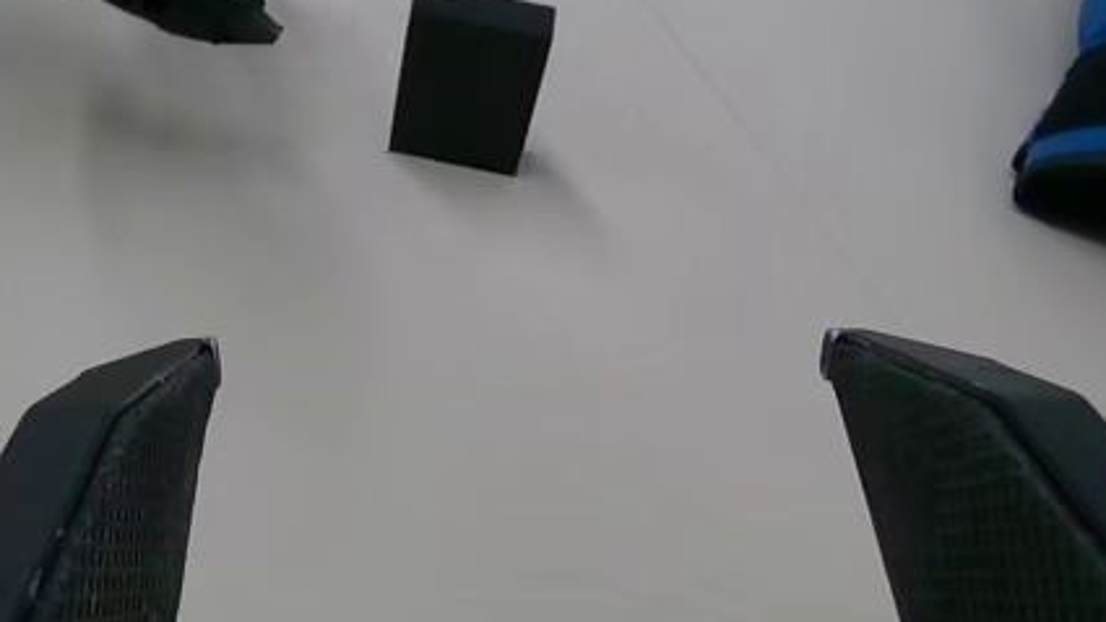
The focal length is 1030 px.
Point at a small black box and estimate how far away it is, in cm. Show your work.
Pixel: (477, 48)
Edges: (404, 66), (537, 92)
Apparent size = √((537 − 404)² + (92 − 66)²) = 136 px
Actual size ≈ 4.1 cm
Distance = focal length × actual size ÷ apparent size = 1030 × 4.1 ÷ 136 = 31.1 cm
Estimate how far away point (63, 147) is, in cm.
30.4
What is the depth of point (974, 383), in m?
0.079
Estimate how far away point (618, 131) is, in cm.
36.3
